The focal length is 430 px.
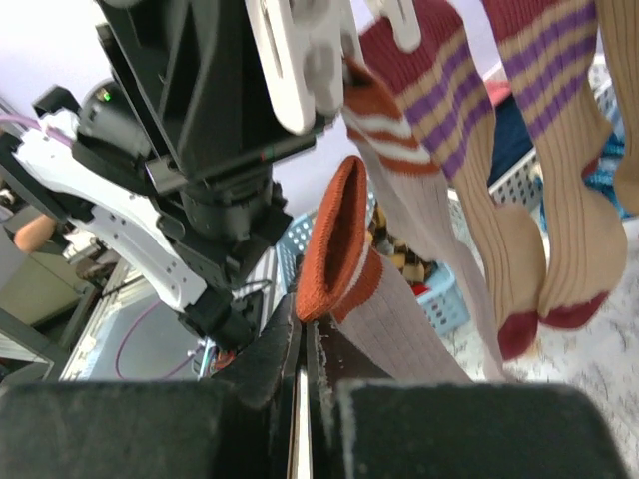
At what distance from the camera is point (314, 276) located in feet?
0.38

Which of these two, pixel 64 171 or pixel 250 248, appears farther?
pixel 64 171

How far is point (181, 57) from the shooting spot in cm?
13.7

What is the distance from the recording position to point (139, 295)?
103.7 cm

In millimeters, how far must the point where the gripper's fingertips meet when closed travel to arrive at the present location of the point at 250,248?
152

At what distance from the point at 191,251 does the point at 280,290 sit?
1.537 feet

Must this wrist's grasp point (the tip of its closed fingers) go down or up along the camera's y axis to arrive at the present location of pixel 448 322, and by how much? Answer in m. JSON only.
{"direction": "down", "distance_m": 0.078}

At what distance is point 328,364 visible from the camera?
0.08 metres

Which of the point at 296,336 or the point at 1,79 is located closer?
the point at 296,336

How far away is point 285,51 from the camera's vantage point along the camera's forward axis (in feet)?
0.34

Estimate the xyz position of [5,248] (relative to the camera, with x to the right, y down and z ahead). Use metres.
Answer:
(-1.793, 0.054, 2.393)

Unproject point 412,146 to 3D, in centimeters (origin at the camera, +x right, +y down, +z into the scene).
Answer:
(4.6, -4.6, 21.7)

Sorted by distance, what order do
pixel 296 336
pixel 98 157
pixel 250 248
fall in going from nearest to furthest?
pixel 296 336, pixel 98 157, pixel 250 248

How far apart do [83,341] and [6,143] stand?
2.595 feet

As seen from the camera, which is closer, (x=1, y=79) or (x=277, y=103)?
(x=277, y=103)

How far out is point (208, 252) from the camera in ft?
0.94

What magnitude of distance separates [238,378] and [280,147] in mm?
110

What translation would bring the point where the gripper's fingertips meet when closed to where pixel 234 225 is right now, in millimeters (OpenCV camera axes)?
(-47, -29, 114)

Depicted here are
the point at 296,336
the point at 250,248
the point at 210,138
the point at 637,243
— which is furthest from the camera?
the point at 637,243

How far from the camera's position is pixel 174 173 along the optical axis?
161 mm

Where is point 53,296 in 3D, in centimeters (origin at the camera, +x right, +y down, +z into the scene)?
(-175.2, 37.8, 277.2)

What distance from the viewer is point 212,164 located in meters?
0.15

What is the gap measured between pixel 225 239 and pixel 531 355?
35.4cm

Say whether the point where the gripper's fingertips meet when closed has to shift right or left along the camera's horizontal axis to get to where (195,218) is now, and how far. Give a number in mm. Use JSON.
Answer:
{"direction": "left", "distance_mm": 71}

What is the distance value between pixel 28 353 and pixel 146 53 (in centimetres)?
269.3

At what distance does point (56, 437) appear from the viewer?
31 millimetres
